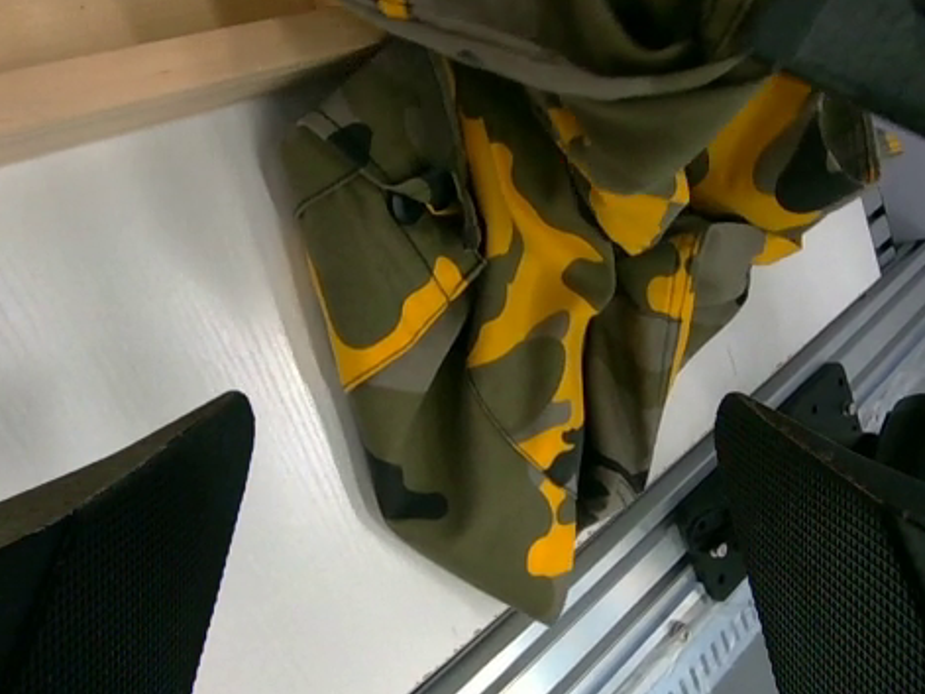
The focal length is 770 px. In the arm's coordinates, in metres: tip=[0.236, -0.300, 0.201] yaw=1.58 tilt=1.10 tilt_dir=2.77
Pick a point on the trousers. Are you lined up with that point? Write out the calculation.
Trousers: pixel (517, 242)
Where the gripper would land if it went straight down: (199, 410)
Gap right in the picture: about 0.107 m
Gap up in the picture: about 0.068 m
Picture right, in the arm's axes = (cos(yaw), sin(yaw)) = (cos(1.58), sin(1.58)) = (-0.009, 1.000)
Picture up, in the arm's axes = (-sin(yaw), cos(yaw)) = (-1.000, -0.009)
Move = gap right * picture right + gap up * picture up = 0.107 * (-0.009, 1.000) + 0.068 * (-1.000, -0.009) = (-0.069, 0.106) m
Goal = tip + move = (0.236, -0.300) + (-0.069, 0.106) = (0.167, -0.194) m
Distance to move = sqrt((-0.069)^2 + 0.106^2) = 0.126 m
Lined up (within 0.02 m)? 0.126 >= 0.02, so no
